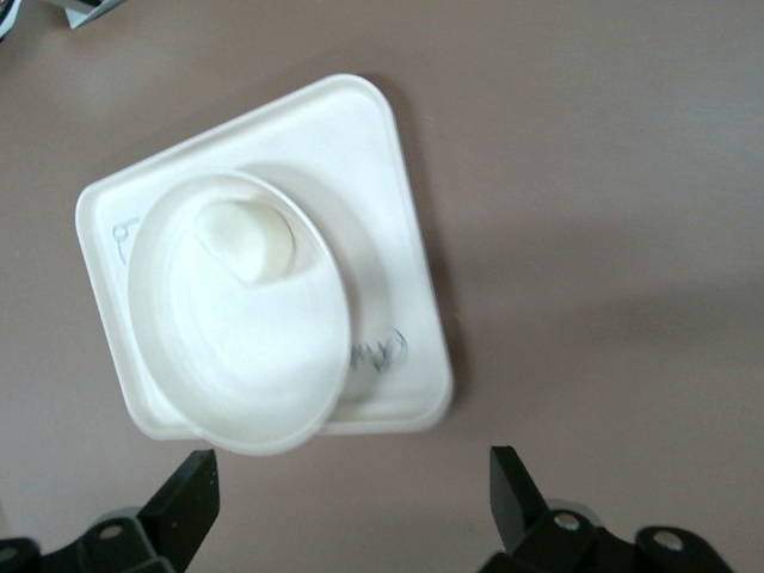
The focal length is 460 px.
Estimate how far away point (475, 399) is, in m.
0.288
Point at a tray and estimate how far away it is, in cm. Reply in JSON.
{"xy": [371, 156], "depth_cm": 28.7}
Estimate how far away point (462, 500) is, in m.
0.303
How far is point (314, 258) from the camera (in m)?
0.317
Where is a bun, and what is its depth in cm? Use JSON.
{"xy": [247, 239], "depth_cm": 30.5}
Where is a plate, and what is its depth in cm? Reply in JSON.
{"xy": [240, 359], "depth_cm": 36.1}
